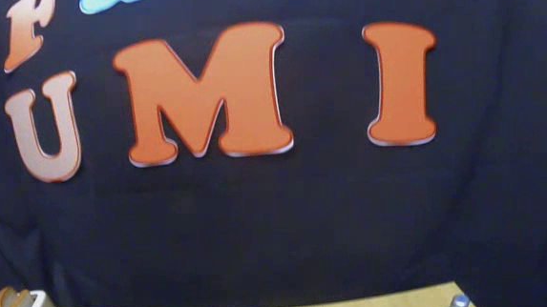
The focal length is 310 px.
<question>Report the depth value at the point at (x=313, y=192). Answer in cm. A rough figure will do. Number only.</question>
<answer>67</answer>
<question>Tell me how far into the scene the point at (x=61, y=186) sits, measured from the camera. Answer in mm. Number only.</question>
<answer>667</answer>
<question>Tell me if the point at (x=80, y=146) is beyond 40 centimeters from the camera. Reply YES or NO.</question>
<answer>YES</answer>
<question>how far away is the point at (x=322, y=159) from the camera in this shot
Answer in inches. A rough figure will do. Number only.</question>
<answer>26</answer>
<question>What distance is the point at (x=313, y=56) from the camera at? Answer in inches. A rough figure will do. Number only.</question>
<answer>24</answer>
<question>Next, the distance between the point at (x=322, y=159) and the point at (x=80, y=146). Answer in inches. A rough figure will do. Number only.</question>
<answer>22</answer>
